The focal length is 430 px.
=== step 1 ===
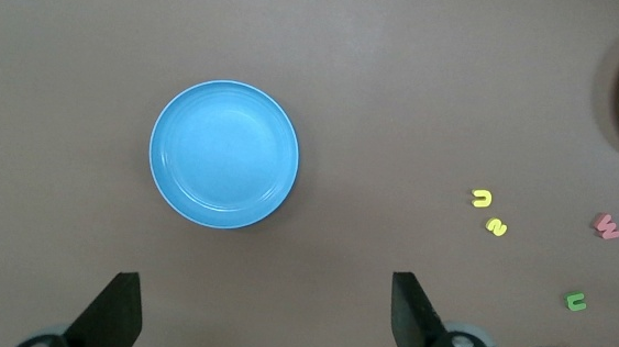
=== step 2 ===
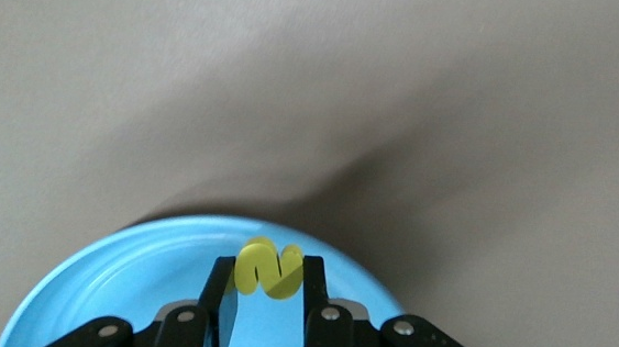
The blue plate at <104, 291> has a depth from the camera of 195 millimetres.
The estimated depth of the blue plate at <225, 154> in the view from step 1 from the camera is 583 millimetres.
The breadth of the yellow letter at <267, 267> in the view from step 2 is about 24 millimetres.
